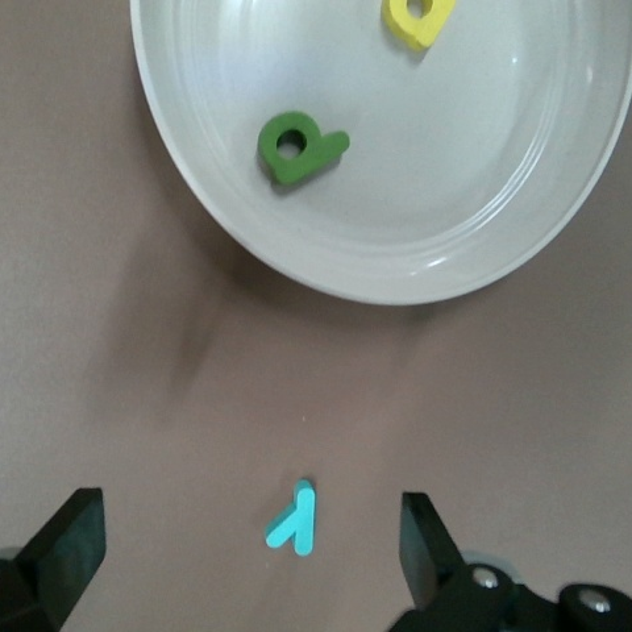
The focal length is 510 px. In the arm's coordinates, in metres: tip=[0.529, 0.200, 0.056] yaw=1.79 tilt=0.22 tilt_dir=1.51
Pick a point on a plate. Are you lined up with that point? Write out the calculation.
Plate: at (485, 134)
Going straight down, the gripper lands at: (234, 430)
Offset right in the picture ≈ 0.111 m
Offset up in the picture ≈ 0.126 m
Picture right, in the arm's axes = (cos(yaw), sin(yaw)) = (cos(1.79), sin(1.79)) = (-0.217, 0.976)
Picture up, in the arm's axes = (-sin(yaw), cos(yaw)) = (-0.976, -0.217)
Move = offset right × picture right + offset up × picture up = 0.111 × (-0.217, 0.976) + 0.126 × (-0.976, -0.217) = (-0.147, 0.081) m
New position = tip + move = (0.529, 0.200) + (-0.147, 0.081) = (0.382, 0.281) m
Distance to move = √((-0.147)² + 0.081²) = 0.168 m
Lined up (within 0.02 m)? 0.168 ≥ 0.02, so no
